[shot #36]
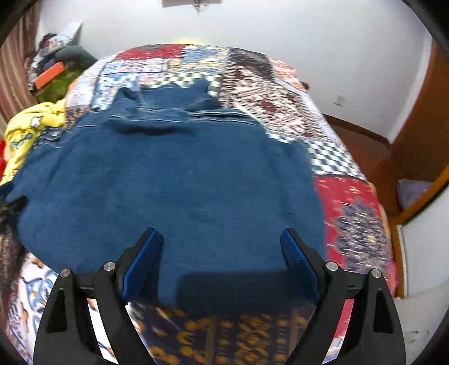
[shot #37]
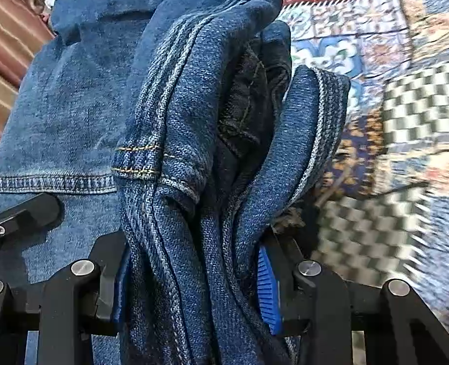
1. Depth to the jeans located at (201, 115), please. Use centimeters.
9.1
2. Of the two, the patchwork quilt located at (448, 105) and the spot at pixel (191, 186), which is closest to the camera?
spot at pixel (191, 186)
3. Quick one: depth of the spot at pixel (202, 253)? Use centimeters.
9.7
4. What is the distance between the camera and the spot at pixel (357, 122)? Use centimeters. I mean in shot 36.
117.8
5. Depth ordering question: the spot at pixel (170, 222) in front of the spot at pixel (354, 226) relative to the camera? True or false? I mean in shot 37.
True
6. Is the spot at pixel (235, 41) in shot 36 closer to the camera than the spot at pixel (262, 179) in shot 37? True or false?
False
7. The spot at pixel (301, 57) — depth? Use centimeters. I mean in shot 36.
88.8
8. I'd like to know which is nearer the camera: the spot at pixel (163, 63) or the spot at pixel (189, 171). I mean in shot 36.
spot at pixel (189, 171)
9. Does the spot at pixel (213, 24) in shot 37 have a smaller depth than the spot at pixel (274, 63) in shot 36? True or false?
True
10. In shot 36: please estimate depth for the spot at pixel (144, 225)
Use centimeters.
11.9
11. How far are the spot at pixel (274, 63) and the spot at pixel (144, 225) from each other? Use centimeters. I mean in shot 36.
62.3
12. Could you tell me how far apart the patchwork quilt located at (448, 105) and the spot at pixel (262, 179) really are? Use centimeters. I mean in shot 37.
27.6
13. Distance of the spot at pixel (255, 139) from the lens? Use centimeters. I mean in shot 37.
11.2
